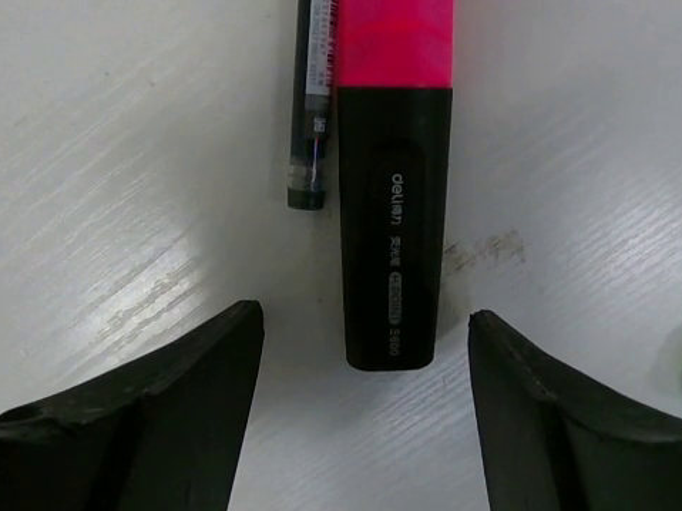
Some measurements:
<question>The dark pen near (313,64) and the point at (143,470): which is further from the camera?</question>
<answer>My answer is the dark pen near (313,64).</answer>
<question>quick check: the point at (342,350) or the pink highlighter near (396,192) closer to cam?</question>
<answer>The pink highlighter near (396,192), I think.</answer>
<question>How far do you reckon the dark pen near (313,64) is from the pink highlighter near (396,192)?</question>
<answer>Estimated: 3.6 cm.</answer>
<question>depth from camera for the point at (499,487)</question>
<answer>Maybe 10.3 cm.</answer>
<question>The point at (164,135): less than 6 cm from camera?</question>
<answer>No</answer>
